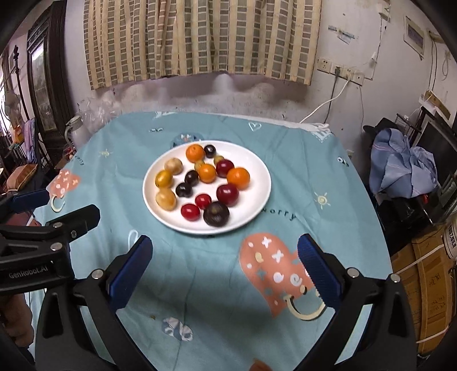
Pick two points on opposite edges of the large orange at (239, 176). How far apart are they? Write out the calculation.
Actual span ≈ 4.6 cm
Opposite edges: (228, 170), (249, 183)
Apparent span = √((249 − 228)² + (183 − 170)²) = 25 px
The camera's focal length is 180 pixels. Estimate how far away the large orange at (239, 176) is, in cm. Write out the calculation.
Distance = focal length × actual span / apparent span = 180 × 4.6 / 25 = 33.1 cm
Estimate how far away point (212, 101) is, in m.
1.014
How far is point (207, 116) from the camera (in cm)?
57.7
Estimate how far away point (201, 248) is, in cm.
27.2
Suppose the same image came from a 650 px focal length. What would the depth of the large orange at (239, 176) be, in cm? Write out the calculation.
Distance = focal length × actual span / apparent span = 650 × 4.6 / 25 = 119.6 cm
